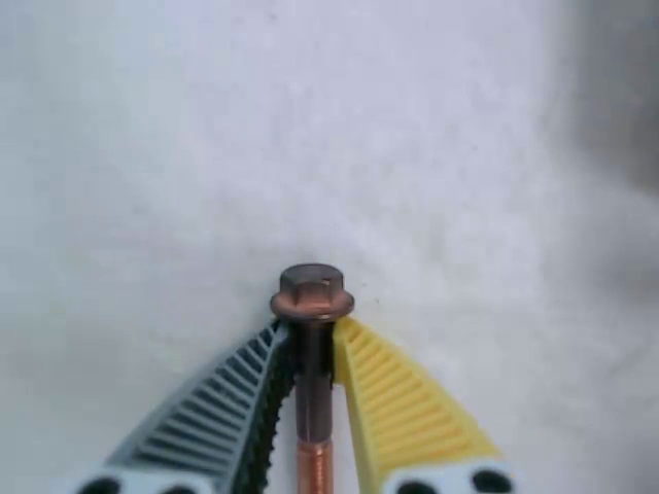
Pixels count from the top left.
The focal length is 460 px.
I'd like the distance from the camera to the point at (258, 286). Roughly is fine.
148 mm

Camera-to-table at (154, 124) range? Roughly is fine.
146 mm

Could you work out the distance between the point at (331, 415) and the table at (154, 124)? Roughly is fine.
103 mm

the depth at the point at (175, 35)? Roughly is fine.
141 mm

